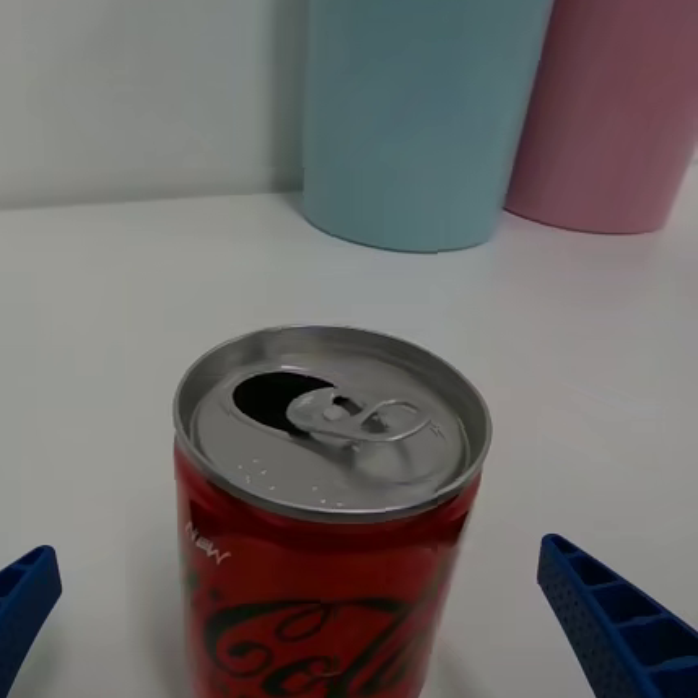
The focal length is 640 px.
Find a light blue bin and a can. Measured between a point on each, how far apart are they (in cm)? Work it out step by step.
Light blue bin: pixel (430, 12), depth ≈ 36.4 cm
Can: pixel (322, 514), depth ≈ 9.1 cm
Difference across the image ≈ 24.0 cm
Depth difference = 36.4 - 9.1 = 27.3 cm
Distance = √(difference across the image² + depth difference²) = √(24.0² + 27.3²) = 36.3 cm
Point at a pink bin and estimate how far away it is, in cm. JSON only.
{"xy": [612, 117], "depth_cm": 45.1}
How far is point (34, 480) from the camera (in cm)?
22.7
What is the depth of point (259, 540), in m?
0.095
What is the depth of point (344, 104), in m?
0.412
